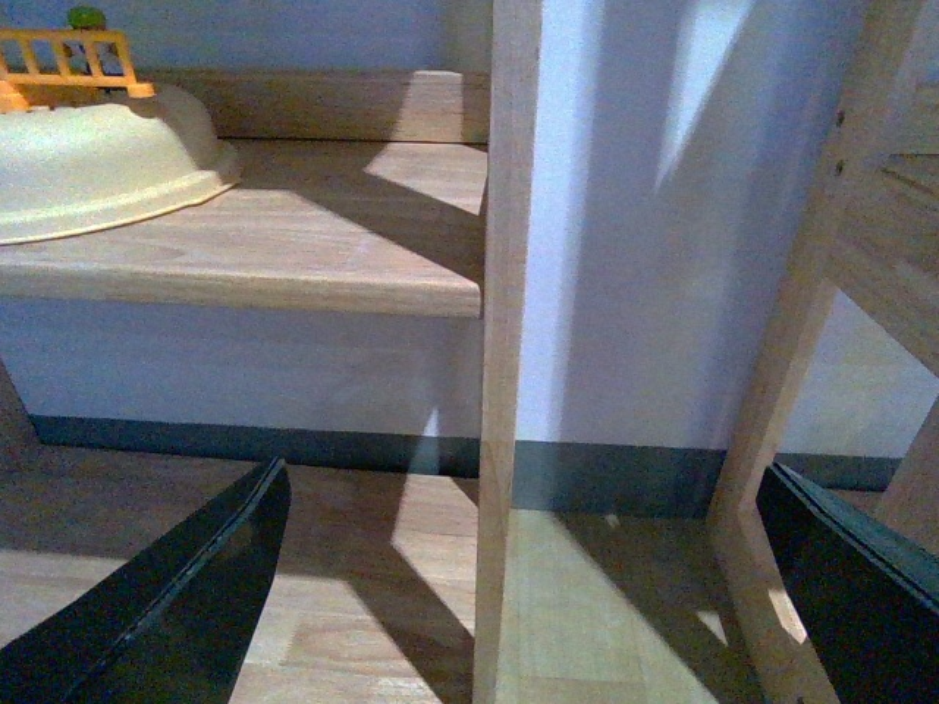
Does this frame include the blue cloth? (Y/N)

N

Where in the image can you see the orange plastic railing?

(66,62)

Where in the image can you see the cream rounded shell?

(88,163)

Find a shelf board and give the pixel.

(324,242)

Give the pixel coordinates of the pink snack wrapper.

not visible

